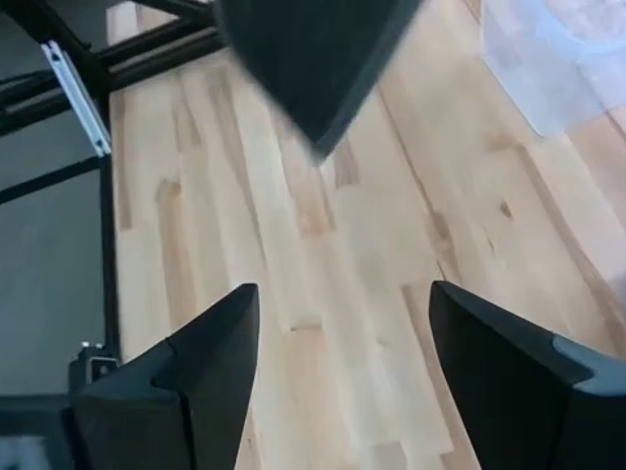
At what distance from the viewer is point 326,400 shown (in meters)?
0.412

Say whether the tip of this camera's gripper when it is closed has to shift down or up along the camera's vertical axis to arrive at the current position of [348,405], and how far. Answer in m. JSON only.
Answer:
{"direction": "down", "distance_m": 0.145}

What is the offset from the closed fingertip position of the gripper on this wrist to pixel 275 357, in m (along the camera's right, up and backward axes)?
(-0.049, -0.108, -0.329)

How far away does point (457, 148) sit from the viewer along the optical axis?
1.566 ft

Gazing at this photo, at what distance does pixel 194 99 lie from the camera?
595 mm

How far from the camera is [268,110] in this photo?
0.559m

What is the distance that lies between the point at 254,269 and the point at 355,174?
159mm

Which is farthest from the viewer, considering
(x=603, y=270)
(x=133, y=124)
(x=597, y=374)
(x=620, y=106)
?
(x=133, y=124)

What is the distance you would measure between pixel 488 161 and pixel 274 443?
0.367 m

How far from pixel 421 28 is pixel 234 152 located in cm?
29.3

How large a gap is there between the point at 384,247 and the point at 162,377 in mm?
405

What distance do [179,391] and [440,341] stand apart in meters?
0.063

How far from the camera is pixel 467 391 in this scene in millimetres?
87

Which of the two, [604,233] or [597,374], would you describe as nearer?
[597,374]

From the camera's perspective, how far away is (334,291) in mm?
449

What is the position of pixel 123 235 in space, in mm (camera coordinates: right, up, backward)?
(-241, -1, -537)

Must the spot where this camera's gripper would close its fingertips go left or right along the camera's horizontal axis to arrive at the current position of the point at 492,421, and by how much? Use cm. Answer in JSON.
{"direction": "right", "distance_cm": 2.3}

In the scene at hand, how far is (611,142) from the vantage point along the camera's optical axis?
0.439m

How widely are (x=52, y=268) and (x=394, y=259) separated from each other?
1578 millimetres

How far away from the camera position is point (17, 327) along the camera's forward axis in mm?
1540

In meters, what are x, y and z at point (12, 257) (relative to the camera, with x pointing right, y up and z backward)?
(-1.191, -0.090, -1.664)

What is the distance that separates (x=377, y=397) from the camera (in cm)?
40.2

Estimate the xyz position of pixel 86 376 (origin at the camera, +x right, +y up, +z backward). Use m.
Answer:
(-0.224, -0.140, -0.417)

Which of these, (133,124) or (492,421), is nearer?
(492,421)

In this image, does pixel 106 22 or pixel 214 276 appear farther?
pixel 106 22

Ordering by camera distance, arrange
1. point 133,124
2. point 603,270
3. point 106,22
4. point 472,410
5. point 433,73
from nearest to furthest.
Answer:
1. point 472,410
2. point 603,270
3. point 433,73
4. point 133,124
5. point 106,22

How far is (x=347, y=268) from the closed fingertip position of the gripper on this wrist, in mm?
348
